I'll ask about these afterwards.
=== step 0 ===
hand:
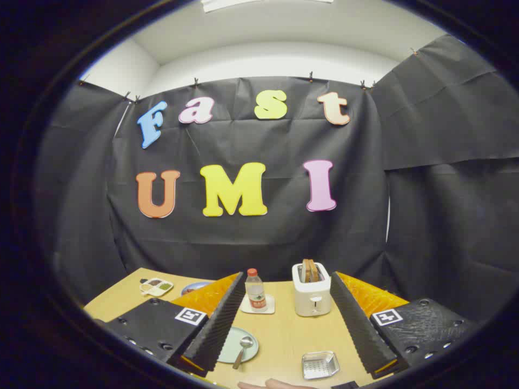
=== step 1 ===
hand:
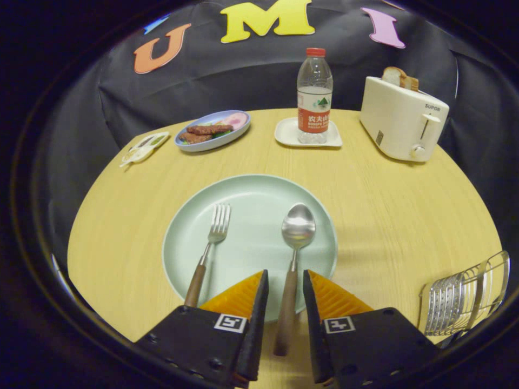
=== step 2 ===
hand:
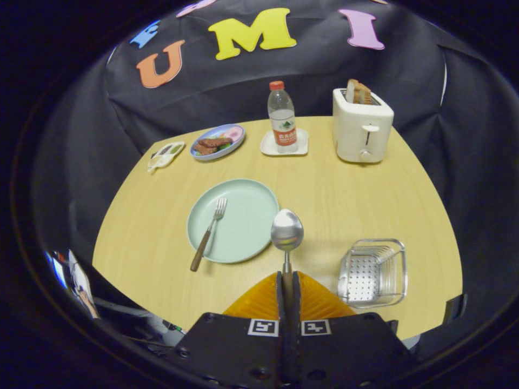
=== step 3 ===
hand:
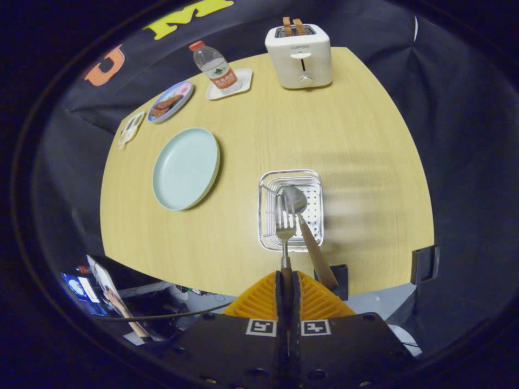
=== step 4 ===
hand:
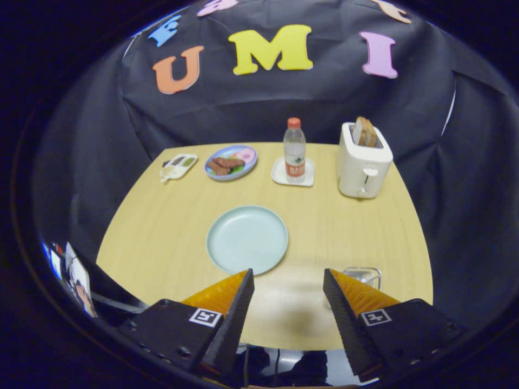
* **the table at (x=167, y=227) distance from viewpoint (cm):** 50.0
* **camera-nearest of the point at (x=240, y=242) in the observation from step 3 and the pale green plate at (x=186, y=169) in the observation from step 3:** point at (x=240, y=242) in the observation from step 3
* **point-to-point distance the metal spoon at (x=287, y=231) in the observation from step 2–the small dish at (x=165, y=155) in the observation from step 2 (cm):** 68.1
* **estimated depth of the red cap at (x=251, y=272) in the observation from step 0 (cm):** 49.5
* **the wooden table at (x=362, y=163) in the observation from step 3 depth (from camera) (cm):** 27.4
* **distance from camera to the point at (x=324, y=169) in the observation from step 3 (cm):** 29.5
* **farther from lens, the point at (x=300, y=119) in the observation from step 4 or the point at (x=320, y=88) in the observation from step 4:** point at (x=300, y=119) in the observation from step 4
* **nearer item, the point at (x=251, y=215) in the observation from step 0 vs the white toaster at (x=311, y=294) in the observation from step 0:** white toaster at (x=311, y=294) in the observation from step 0
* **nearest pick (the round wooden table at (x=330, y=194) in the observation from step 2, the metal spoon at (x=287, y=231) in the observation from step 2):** metal spoon
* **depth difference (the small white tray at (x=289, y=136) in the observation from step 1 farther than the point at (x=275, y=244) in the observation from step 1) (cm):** 17.2
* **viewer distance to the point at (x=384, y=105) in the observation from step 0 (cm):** 72.6
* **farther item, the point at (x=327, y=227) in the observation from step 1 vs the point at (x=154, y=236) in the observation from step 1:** point at (x=154, y=236) in the observation from step 1
